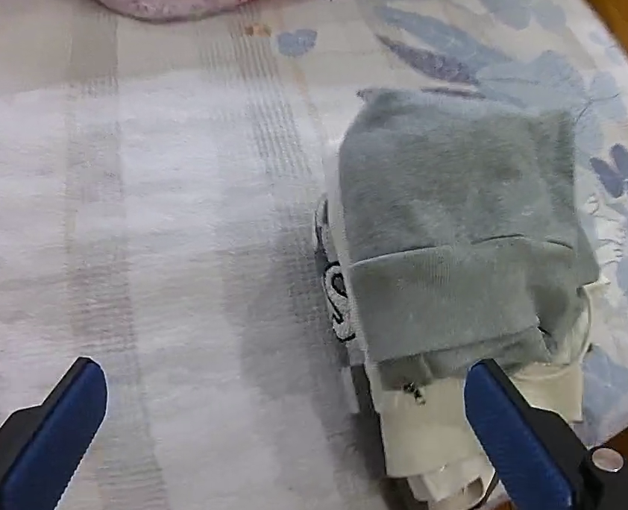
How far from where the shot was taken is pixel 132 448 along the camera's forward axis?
1.336 feet

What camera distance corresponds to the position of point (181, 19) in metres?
0.606

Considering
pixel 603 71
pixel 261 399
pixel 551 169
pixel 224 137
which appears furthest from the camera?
pixel 603 71

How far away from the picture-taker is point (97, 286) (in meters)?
0.454

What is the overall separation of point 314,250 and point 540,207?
0.823ft

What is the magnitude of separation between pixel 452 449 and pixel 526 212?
0.715 ft

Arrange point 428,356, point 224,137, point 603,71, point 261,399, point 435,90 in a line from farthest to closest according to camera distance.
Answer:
1. point 603,71
2. point 435,90
3. point 224,137
4. point 261,399
5. point 428,356

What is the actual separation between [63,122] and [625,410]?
0.868 meters

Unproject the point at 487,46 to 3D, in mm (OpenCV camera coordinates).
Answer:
(321, -374, 741)

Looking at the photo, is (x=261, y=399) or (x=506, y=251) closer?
(x=506, y=251)

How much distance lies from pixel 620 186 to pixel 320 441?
64.9cm

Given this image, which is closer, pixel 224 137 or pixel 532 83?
pixel 224 137

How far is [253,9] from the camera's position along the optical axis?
2.114 ft

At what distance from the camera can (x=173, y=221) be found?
499 mm

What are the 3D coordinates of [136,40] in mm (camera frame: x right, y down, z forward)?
(-251, -305, 575)

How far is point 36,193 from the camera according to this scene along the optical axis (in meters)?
0.468

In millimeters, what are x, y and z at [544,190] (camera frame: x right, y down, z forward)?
(204, -55, 370)

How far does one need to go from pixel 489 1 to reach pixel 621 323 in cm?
66.5

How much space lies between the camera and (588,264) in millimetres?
389

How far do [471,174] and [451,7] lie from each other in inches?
23.58

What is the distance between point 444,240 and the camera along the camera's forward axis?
322 mm

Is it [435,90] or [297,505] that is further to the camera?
[435,90]

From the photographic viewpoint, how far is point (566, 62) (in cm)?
77.9
